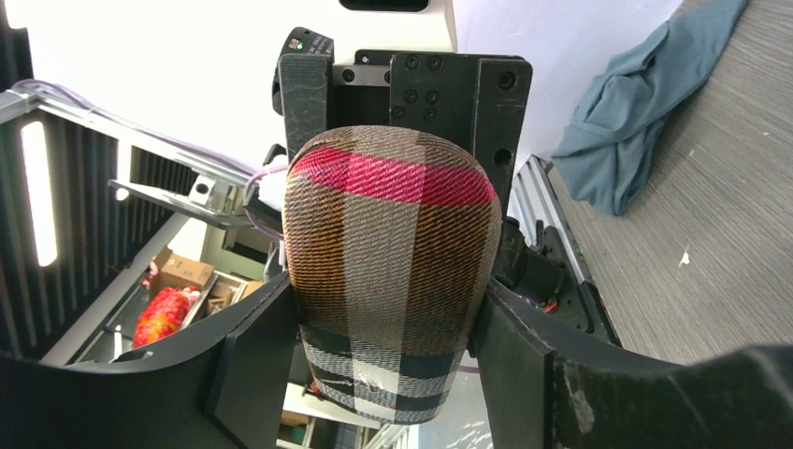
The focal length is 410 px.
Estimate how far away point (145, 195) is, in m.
0.707
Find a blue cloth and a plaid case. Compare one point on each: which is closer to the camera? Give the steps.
Blue cloth: pixel (601, 158), depth ≈ 46.8 cm
Plaid case: pixel (392, 210), depth ≈ 9.9 cm
Depths: 9.9 < 46.8
Closer: plaid case
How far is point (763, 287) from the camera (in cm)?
31.0
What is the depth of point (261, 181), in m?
0.500
